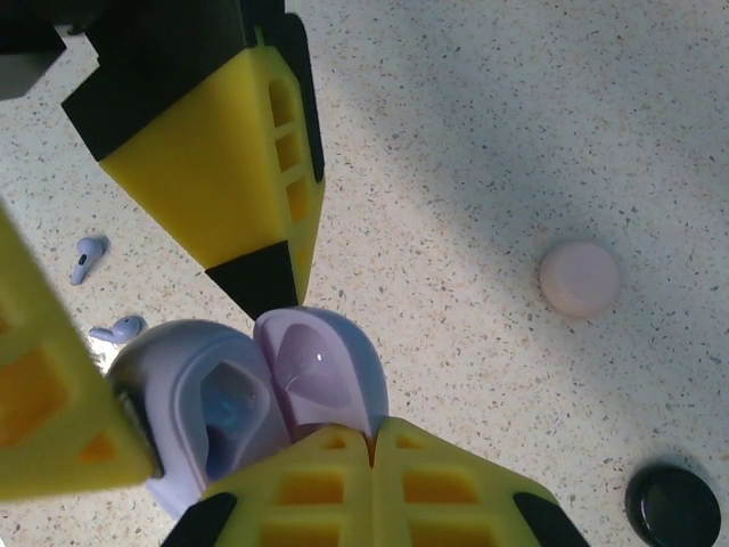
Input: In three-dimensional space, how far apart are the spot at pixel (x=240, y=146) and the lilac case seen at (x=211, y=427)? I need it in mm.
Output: 55
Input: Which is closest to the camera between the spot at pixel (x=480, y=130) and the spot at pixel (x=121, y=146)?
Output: spot at pixel (x=121, y=146)
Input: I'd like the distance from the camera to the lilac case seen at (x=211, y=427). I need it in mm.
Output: 76
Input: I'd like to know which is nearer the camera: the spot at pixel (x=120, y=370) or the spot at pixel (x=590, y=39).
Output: spot at pixel (x=120, y=370)
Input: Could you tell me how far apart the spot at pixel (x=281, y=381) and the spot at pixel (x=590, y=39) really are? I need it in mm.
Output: 362
